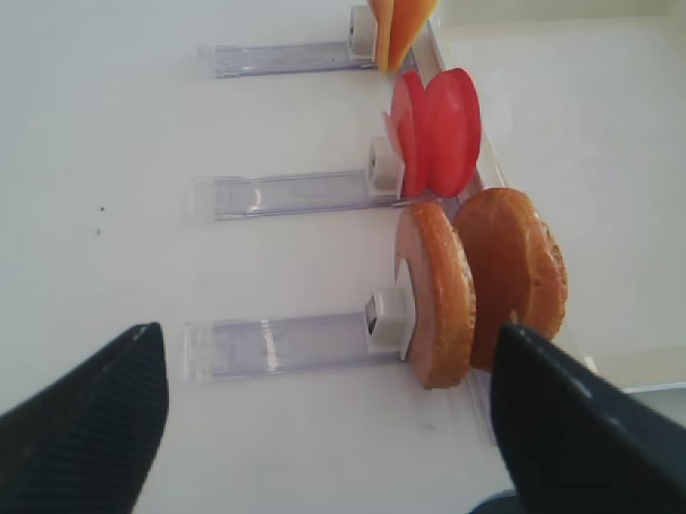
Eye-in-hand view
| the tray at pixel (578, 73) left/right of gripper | Right |
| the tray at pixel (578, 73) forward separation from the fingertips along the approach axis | 0.384m |
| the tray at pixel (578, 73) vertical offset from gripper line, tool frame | Up by 0.011m |
